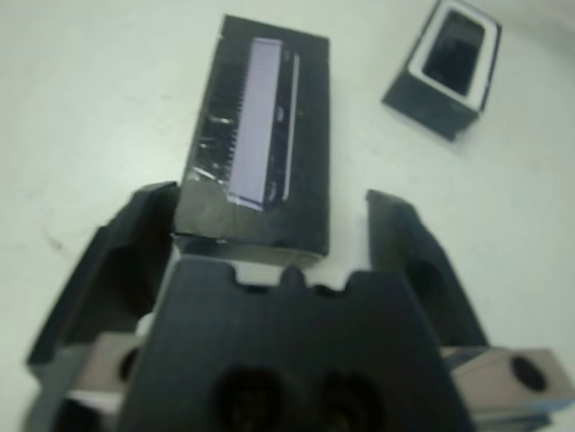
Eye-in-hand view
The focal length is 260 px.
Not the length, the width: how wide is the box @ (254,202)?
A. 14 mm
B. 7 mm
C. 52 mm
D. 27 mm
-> C.
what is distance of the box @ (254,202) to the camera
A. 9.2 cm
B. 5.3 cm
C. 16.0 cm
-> A.
